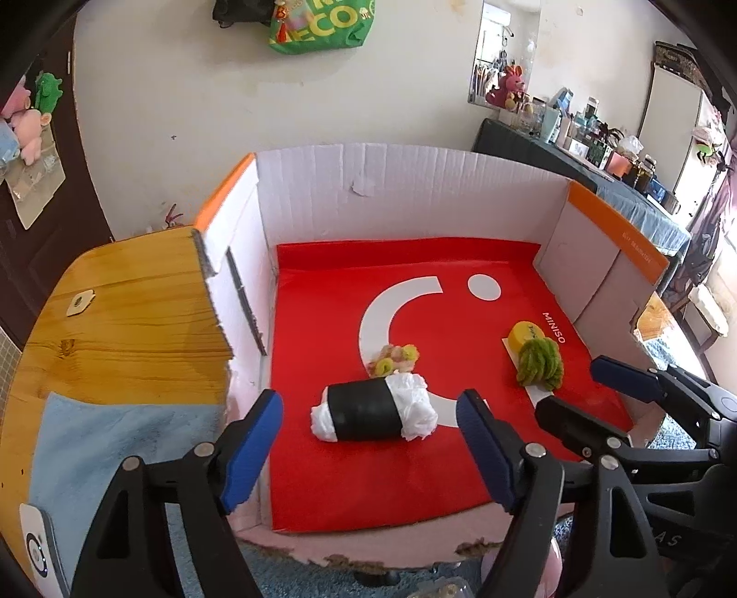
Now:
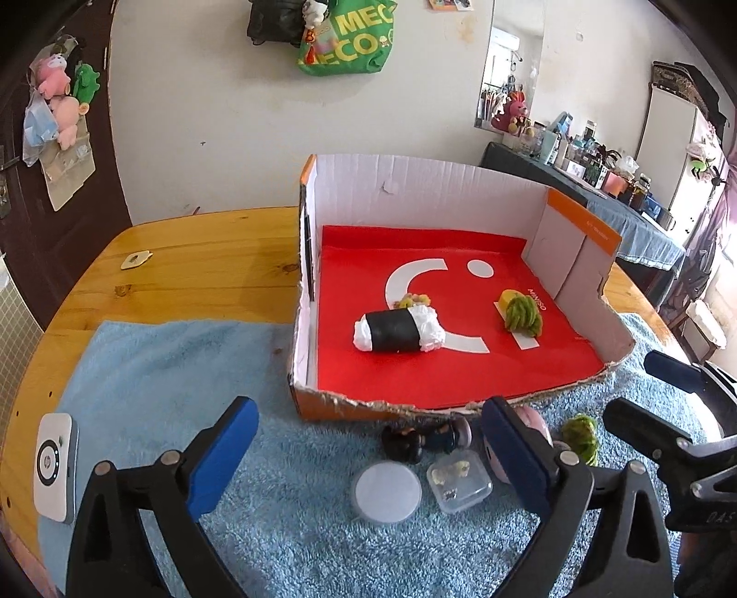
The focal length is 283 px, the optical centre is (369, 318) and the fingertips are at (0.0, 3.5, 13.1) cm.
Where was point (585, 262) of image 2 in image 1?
[617, 285]
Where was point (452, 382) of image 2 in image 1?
[445, 482]
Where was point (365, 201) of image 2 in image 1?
[331, 206]
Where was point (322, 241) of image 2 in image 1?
[277, 264]
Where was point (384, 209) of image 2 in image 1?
[358, 215]
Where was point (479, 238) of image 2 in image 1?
[482, 244]
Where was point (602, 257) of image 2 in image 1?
[640, 282]
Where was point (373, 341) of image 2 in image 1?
[338, 432]
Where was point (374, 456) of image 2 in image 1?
[340, 586]
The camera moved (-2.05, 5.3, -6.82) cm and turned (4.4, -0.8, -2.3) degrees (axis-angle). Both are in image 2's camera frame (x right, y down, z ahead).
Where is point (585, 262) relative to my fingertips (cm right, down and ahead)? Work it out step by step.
Match in image 1: (617, 285)
Lens distortion: too large to triangulate
Depth by eye ≈ 23.2 cm
Right of the camera ≈ 23.0 cm
Down from the camera ≈ -5.9 cm
From the fingertips = (right, down, depth) − fingertips = (23.0, -5.9, 23.2) − (0.0, 3.5, 13.1) = (23.0, -9.4, 10.1) cm
Would closing now pinch that exact spot? no
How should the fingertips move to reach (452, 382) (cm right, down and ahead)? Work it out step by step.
Match in image 1: (445, 482)
Lens distortion: too large to triangulate
Depth by eye ≈ 19.4 cm
Right of the camera ≈ 6.0 cm
Down from the camera ≈ 4.6 cm
From the fingertips = (right, down, depth) − fingertips = (6.0, 4.6, 19.4) − (0.0, 3.5, 13.1) = (6.0, 1.1, 6.3) cm
Would closing now pinch that exact spot? no
